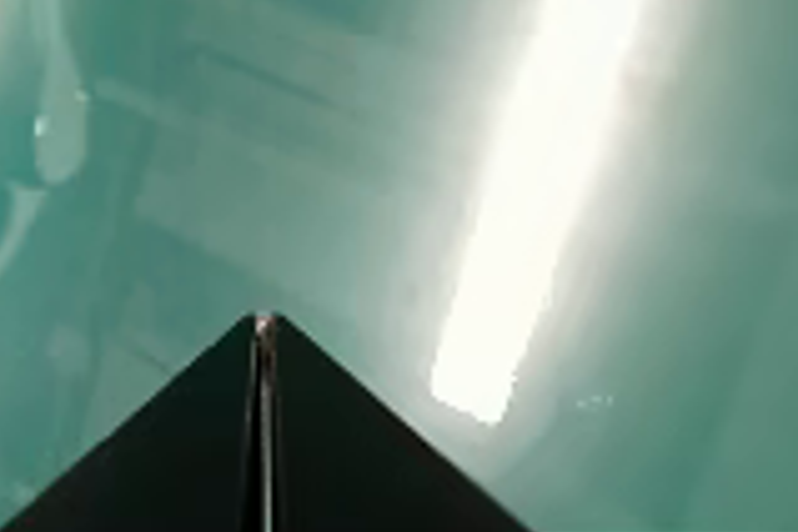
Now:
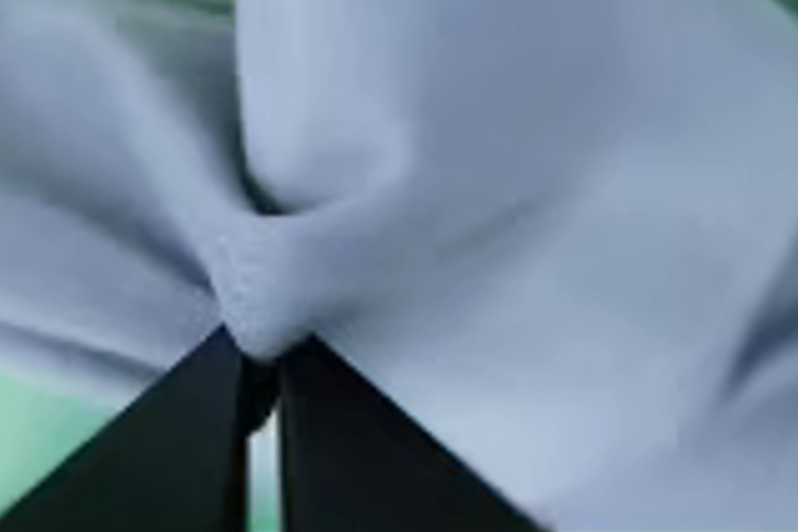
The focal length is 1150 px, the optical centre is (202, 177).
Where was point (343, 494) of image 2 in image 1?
on the gripper
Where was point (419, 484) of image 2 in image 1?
on the gripper
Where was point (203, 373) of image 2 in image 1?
on the gripper
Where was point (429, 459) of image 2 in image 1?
on the gripper
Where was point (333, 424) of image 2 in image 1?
on the gripper
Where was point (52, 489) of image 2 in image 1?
on the gripper
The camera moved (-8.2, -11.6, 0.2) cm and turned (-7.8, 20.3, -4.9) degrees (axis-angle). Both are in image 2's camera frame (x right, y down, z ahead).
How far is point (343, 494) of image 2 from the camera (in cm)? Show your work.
Match in image 1: it moves with the camera, so can't triangulate
Depth ~ 11.1 cm
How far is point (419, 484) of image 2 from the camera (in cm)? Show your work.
Match in image 1: it moves with the camera, so can't triangulate
Depth ~ 11.2 cm
